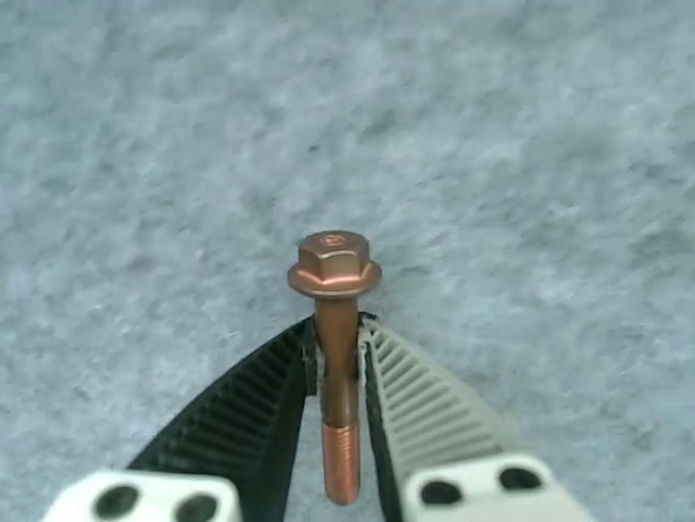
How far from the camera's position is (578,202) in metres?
0.118

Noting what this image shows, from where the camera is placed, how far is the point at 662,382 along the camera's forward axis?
0.141 m

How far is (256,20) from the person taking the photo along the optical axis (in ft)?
0.341

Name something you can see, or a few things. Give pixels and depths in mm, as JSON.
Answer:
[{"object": "copper bolt", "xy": [333, 273], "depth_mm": 107}]

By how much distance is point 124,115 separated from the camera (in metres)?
0.114

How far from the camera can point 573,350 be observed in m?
0.137

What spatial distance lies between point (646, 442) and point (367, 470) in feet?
0.285

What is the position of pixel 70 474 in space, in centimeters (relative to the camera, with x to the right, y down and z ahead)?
(-9.6, 7.4, 17.0)

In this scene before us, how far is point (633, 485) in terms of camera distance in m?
0.159

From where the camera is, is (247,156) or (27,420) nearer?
(247,156)

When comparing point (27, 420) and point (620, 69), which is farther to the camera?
point (27, 420)

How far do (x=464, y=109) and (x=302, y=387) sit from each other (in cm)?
7.3

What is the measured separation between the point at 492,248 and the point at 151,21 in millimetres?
94

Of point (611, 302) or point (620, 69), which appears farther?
point (611, 302)

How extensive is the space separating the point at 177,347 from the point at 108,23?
85mm

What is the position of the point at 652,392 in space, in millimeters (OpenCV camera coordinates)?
(88, 38, 142)

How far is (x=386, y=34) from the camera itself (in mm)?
104

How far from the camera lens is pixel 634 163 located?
0.113 metres
